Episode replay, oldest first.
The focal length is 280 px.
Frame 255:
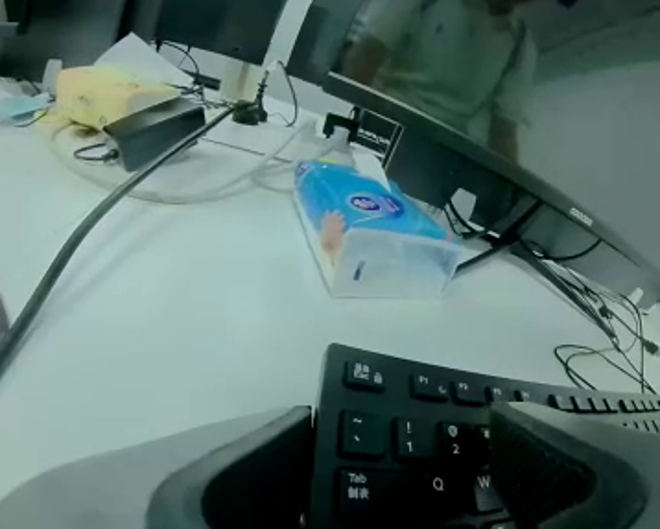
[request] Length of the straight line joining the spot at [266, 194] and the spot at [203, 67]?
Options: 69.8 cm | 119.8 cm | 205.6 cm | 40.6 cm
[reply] 69.8 cm
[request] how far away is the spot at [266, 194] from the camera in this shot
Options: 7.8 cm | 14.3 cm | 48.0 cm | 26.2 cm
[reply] 26.2 cm
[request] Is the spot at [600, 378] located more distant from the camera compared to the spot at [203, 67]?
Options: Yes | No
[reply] No
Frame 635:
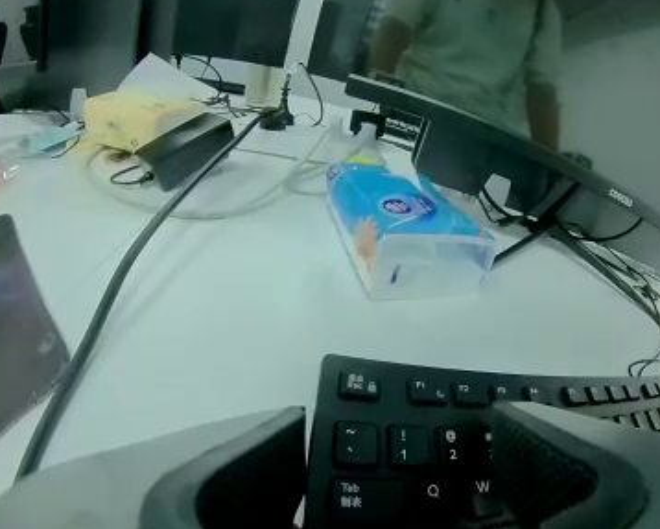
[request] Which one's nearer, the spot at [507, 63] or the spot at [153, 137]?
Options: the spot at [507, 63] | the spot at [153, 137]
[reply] the spot at [507, 63]
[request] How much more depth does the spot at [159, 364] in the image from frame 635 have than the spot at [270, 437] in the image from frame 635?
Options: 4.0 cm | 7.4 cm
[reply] 4.0 cm
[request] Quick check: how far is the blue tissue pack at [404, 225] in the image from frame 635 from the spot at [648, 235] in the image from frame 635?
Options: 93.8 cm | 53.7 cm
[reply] 53.7 cm
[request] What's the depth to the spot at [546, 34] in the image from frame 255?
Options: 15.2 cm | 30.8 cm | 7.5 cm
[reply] 15.2 cm
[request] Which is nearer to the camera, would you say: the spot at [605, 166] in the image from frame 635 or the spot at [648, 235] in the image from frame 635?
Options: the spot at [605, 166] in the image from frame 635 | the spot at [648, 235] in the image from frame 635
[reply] the spot at [605, 166] in the image from frame 635
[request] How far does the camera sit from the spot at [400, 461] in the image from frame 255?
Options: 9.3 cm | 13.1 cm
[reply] 9.3 cm
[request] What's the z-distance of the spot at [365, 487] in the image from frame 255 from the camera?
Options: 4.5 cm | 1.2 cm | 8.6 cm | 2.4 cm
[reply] 8.6 cm
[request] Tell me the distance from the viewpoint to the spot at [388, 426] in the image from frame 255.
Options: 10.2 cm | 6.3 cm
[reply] 10.2 cm
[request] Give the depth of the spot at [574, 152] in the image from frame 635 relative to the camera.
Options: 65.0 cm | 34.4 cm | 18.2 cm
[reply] 18.2 cm
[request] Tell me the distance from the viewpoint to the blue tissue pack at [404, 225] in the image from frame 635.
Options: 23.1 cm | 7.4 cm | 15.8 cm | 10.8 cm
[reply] 15.8 cm
